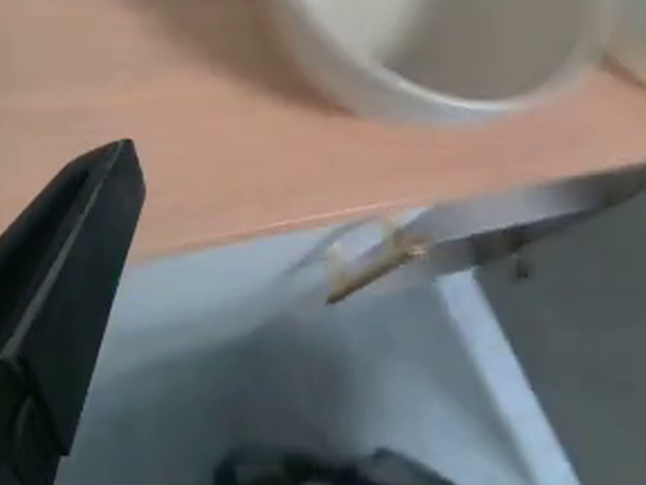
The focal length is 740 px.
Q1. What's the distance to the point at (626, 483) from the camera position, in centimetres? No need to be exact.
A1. 95 cm from the camera.

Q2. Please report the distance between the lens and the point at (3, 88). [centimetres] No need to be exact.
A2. Somewhere near 25 cm.

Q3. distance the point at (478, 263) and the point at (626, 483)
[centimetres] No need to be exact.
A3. Roughly 34 cm.

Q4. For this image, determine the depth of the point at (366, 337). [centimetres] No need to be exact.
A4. Its depth is about 110 cm.

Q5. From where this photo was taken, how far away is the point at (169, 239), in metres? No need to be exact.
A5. 0.25 m or so.

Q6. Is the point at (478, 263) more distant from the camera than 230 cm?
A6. no

